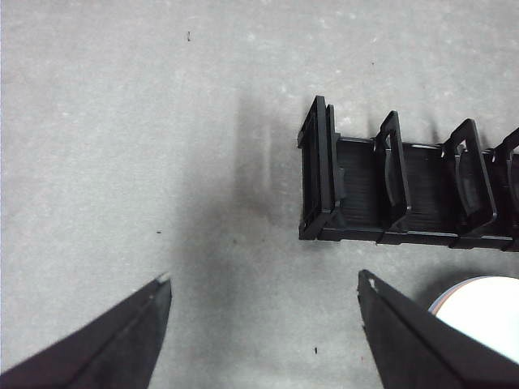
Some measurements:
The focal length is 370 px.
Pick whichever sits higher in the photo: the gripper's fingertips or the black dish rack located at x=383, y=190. the black dish rack located at x=383, y=190
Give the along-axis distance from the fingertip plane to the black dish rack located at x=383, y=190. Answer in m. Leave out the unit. 0.26
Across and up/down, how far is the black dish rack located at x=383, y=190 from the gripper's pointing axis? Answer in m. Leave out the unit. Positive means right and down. [0.12, 0.06]
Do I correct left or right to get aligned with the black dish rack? right
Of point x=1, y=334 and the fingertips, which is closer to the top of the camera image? the fingertips
